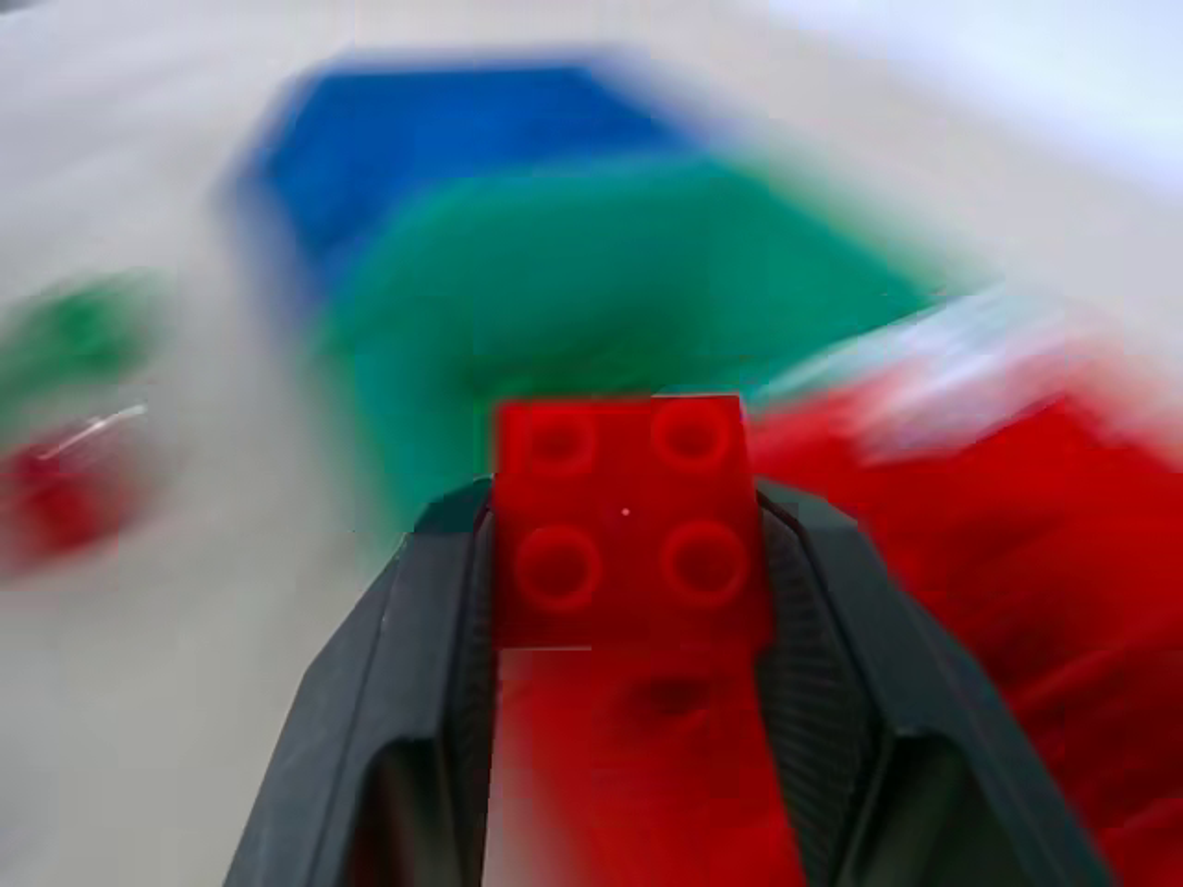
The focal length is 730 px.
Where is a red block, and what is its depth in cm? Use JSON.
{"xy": [625, 512], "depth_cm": 8.4}
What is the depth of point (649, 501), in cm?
8.5
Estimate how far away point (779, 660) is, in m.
0.08
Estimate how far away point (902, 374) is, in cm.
19.0
